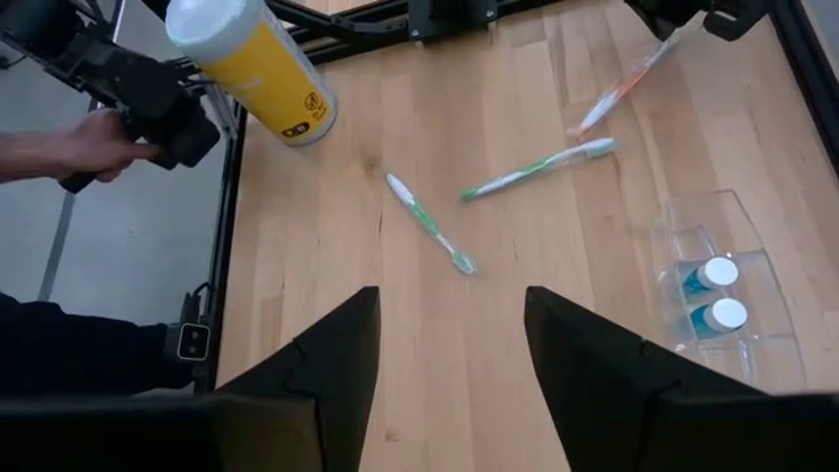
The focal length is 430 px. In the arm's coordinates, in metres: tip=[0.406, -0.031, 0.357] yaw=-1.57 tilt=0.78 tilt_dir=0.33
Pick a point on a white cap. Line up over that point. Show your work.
White cap: at (726, 314)
Where the gripper would land: (536, 377)
Gap right in the picture ≈ 0.152 m
Gap up in the picture ≈ 0.040 m
Picture right, in the arm's axes = (cos(yaw), sin(yaw)) = (cos(-1.57), sin(-1.57)) = (0.001, -1.000)
Picture up, in the arm's axes = (-sin(yaw), cos(yaw)) = (1.000, 0.001)
Move = gap right × picture right + gap up × picture up = 0.152 × (0.001, -1.000) + 0.040 × (1.000, 0.001) = (0.040, -0.152) m
Target = tip + move = (0.406, -0.031) + (0.040, -0.152) = (0.446, -0.183) m
Distance to move = √(0.040² + (-0.152)²) = 0.157 m
Lined up before the move (within 0.02 m)? 0.157 ≥ 0.02, so no
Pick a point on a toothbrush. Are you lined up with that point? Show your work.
Toothbrush: at (462, 260)
Where the gripper would land: (536, 377)
Gap right in the picture ≈ -0.071 m
Gap up in the picture ≈ 0.129 m
Picture right, in the arm's axes = (cos(yaw), sin(yaw)) = (cos(-1.57), sin(-1.57)) = (0.001, -1.000)
Picture up, in the arm's axes = (-sin(yaw), cos(yaw)) = (1.000, 0.001)
Move = gap right × picture right + gap up × picture up = -0.071 × (0.001, -1.000) + 0.129 × (1.000, 0.001) = (0.129, 0.071) m
Target = tip + move = (0.406, -0.031) + (0.129, 0.071) = (0.535, 0.040) m
Distance to move = √(0.129² + 0.071²) = 0.147 m
Lined up (within 0.02 m)? 0.147 ≥ 0.02, so no
